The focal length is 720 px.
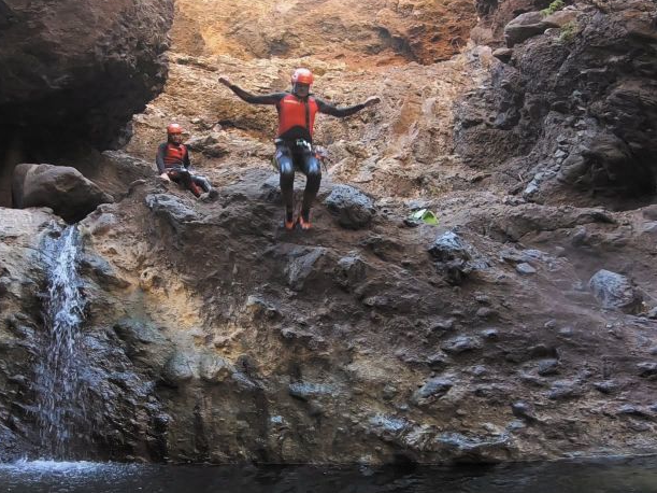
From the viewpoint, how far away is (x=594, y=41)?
11.9 meters

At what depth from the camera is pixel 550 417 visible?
255 inches

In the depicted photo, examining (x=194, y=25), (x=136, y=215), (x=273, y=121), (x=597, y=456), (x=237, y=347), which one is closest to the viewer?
(x=597, y=456)

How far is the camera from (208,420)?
6.45m

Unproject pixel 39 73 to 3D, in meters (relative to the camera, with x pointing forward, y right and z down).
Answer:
(10.64, -4.37, -2.61)

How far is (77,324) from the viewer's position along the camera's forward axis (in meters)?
7.06

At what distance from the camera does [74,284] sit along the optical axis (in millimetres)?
7381

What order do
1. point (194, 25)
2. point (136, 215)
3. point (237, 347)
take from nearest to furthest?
point (237, 347)
point (136, 215)
point (194, 25)

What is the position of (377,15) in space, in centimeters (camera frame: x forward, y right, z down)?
(2206, 149, -701)

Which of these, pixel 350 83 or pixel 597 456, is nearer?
pixel 597 456

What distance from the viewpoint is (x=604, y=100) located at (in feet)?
38.9

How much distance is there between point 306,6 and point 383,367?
1784cm

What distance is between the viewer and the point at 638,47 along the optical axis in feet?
37.5

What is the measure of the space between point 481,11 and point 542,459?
51.4ft

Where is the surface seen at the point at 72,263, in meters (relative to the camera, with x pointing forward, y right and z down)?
(7.61, -2.75, 0.18)

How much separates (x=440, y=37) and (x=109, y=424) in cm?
1766

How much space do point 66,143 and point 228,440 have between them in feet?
26.6

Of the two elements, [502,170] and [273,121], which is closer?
[502,170]

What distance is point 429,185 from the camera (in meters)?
15.2

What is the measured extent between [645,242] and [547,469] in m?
5.81

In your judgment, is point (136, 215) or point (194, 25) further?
point (194, 25)

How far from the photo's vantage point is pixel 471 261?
8.14 metres

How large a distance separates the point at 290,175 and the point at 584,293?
3716mm
